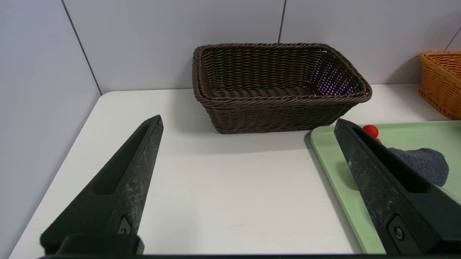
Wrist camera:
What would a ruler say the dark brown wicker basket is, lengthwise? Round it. I'd say 0.29 m.
